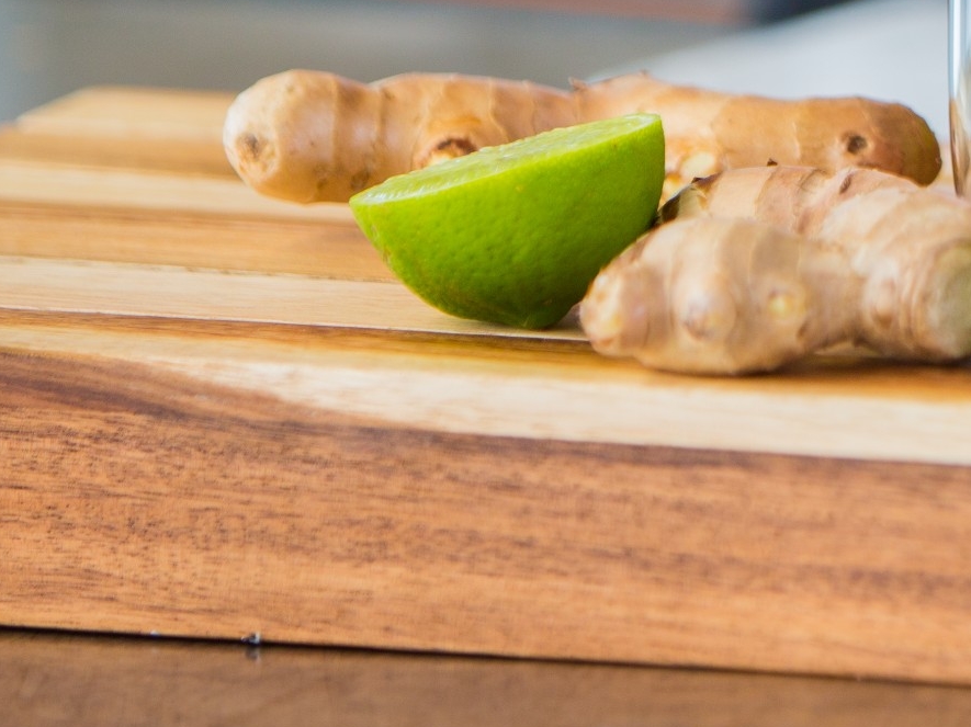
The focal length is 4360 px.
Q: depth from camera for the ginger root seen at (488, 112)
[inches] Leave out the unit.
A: 32.0
